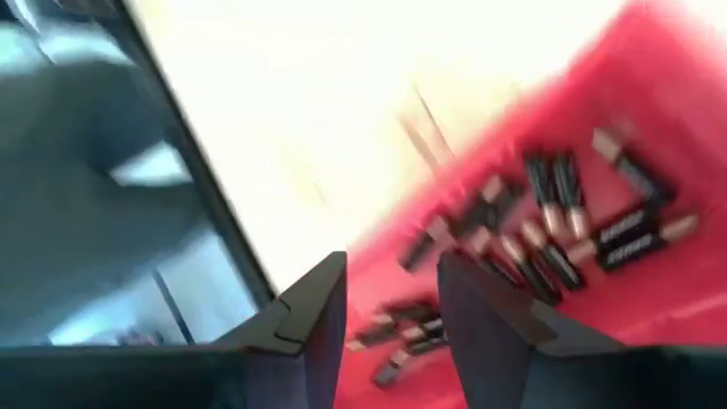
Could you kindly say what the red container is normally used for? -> Holding or storing items
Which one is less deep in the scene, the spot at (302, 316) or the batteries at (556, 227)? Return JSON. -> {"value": "spot at (302, 316)"}
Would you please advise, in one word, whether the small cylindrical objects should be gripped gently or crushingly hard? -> Gently
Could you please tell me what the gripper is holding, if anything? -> Nothing, it appears empty
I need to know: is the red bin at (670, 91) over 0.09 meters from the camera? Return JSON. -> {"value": true}
